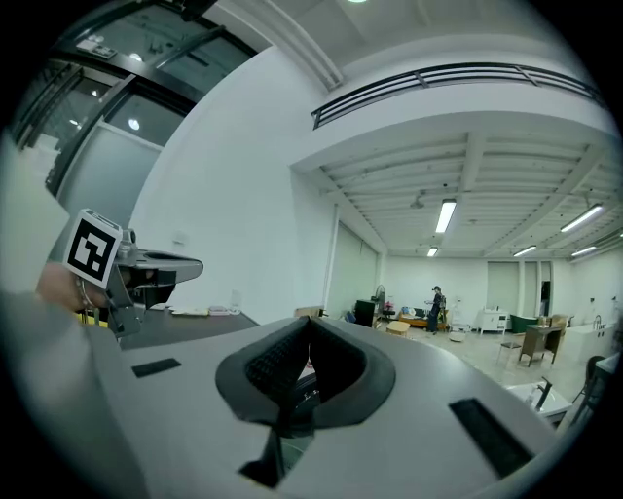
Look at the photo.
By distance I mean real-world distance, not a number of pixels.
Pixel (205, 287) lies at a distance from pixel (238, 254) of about 39 centimetres.
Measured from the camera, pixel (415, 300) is 444 centimetres away.
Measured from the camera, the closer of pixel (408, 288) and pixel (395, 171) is pixel (395, 171).
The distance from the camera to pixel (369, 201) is 260 centimetres.
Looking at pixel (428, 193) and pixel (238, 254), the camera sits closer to pixel (238, 254).
